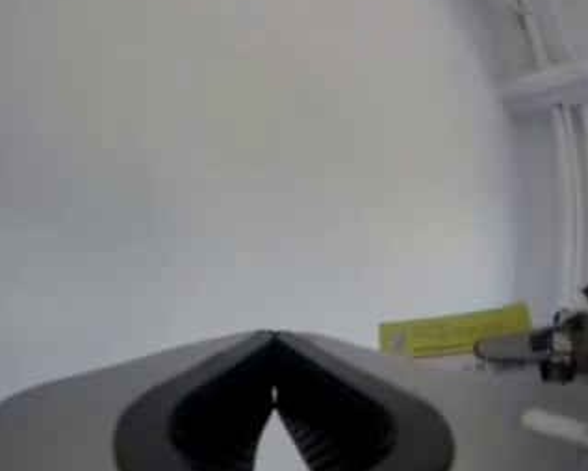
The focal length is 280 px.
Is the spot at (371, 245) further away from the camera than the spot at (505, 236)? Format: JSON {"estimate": false}
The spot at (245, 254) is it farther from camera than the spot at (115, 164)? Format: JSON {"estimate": true}
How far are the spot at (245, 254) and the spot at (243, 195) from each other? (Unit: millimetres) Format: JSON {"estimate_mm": 107}
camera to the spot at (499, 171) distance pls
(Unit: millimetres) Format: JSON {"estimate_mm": 1234}
